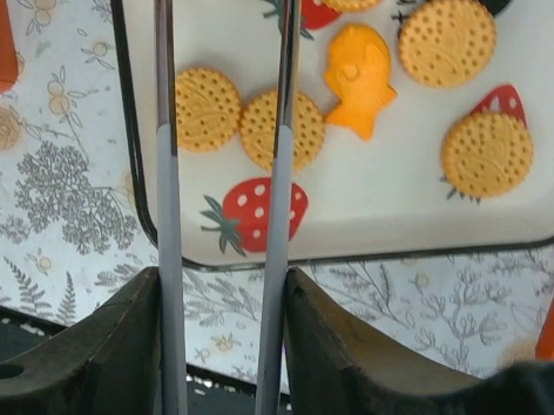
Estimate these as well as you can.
Measured from the camera, the farther of the white strawberry tray at (380, 211) and the spot at (168, 327) is the white strawberry tray at (380, 211).
From the viewpoint of this photo, the spot at (237, 298) is 12.7 inches away.
The spot at (454, 124) lies at roughly 12.0 inches from the camera.
Depth-wise, of the spot at (274, 269) and the spot at (195, 208), the nearer is the spot at (274, 269).
The photo places the spot at (150, 246) at a depth of 12.5 inches.
